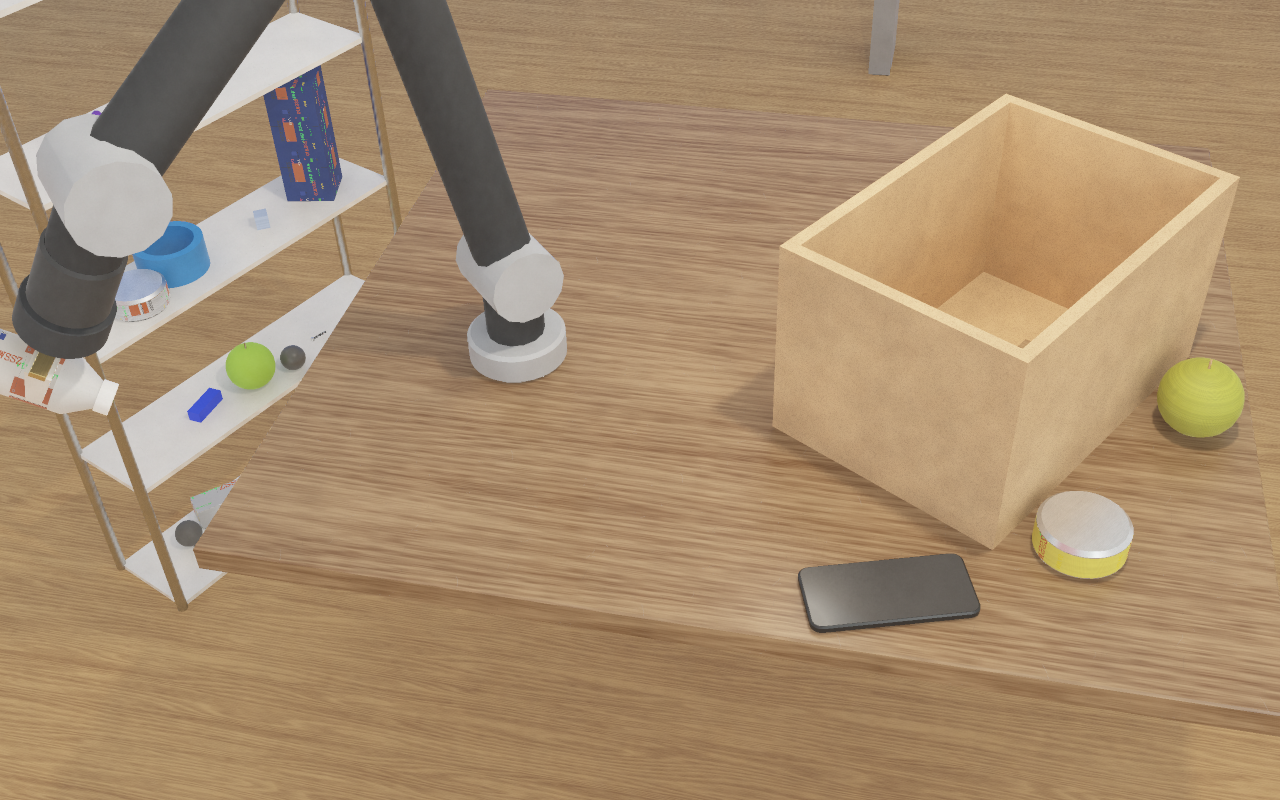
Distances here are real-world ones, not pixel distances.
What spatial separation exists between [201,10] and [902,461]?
723mm

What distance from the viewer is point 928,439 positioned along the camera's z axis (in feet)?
4.158

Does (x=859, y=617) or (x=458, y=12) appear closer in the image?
(x=859, y=617)

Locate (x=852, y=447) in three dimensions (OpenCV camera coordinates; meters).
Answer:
(0.205, 0.046, 1.348)

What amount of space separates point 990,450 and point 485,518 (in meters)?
0.473

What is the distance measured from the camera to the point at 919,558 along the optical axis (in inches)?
49.78

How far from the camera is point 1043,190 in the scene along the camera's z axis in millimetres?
1495

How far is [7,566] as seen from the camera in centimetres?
225.2

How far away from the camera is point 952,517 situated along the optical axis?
129.7 centimetres

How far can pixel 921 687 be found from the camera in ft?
6.595

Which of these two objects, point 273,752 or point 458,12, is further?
point 458,12

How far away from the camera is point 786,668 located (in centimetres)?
204.4

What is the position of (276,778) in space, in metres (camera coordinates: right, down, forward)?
(-0.502, 0.523, 1.927)

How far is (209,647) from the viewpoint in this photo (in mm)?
2109

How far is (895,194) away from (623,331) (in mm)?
347

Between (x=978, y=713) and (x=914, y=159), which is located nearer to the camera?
(x=914, y=159)

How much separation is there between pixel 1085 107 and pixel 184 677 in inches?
93.46

